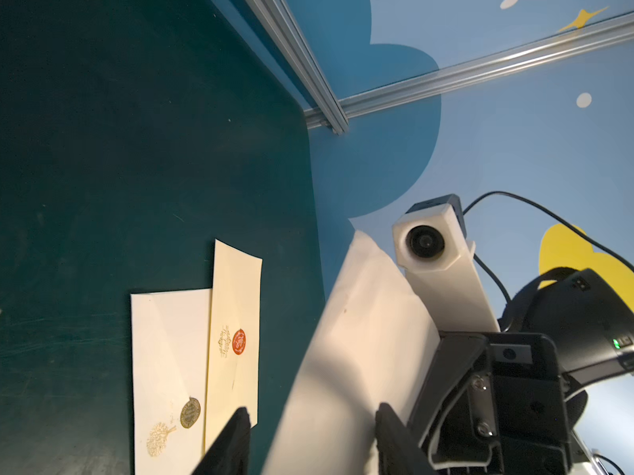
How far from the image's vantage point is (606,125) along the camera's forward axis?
56.0 cm

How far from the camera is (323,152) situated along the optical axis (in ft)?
2.33

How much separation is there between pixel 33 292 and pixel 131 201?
89 millimetres

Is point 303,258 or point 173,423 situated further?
point 303,258

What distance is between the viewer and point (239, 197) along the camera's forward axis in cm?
36.8

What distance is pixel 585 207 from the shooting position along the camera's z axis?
0.57 metres

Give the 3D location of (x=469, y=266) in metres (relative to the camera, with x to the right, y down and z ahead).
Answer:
(0.078, 0.014, 0.135)

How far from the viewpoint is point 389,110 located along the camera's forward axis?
0.67 meters

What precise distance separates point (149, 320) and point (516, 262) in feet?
2.32

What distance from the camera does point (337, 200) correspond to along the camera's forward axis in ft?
2.31

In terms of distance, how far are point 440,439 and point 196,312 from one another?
0.24m

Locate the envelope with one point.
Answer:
(361,321)

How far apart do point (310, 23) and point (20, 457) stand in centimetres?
55.0

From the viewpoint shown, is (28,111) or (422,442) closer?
(422,442)

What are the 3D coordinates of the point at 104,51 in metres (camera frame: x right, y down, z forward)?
(-0.165, -0.134, 0.214)

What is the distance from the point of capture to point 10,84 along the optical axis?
15.9 cm

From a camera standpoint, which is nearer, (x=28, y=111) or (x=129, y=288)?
(x=28, y=111)

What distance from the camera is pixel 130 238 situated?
215 millimetres
